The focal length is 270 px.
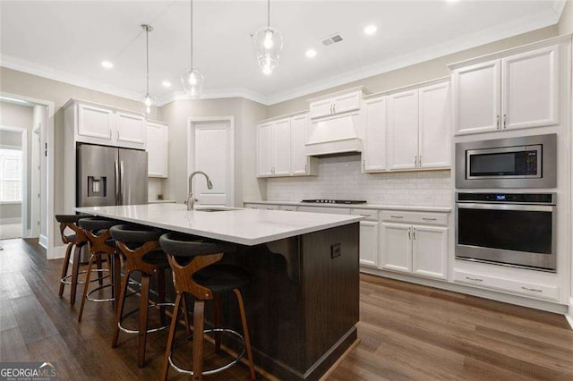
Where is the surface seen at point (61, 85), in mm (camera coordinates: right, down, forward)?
(-3632, -1697, 4379)

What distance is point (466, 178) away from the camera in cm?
288

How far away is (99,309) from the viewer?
2.51 meters

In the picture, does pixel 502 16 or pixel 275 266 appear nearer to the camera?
pixel 275 266

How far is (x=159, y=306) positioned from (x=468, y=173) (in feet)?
10.5

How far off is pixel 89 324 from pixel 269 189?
3.78 m

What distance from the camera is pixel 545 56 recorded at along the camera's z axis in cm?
249

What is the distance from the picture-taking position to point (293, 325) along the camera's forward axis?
1535 mm

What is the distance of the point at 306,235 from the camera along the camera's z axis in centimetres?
151

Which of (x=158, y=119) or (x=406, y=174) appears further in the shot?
(x=158, y=119)

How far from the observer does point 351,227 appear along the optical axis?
198 centimetres

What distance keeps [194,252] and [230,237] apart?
0.24 m

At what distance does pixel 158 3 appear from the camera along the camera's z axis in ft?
9.06

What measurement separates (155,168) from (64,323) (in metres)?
3.42

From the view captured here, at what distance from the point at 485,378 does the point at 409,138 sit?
2.62m

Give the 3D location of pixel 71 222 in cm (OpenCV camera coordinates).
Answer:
(-216, 32, 272)

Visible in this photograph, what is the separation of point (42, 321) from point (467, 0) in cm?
486

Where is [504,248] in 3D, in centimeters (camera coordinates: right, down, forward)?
(214, 57, 267)

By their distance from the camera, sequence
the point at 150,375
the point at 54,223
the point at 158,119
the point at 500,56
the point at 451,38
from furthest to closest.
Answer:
the point at 158,119
the point at 54,223
the point at 451,38
the point at 500,56
the point at 150,375

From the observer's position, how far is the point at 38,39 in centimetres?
342

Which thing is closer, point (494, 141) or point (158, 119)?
point (494, 141)

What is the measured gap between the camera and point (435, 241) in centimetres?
305

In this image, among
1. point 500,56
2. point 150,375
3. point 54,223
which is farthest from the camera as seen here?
point 54,223
